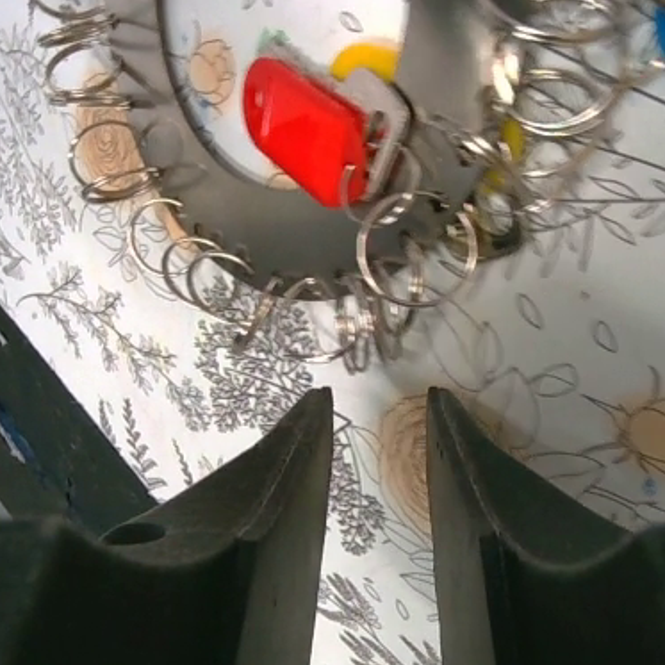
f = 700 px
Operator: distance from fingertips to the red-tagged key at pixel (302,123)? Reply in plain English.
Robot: The separation between the fingertips and the red-tagged key at pixel (302,123) measures 63 millimetres.
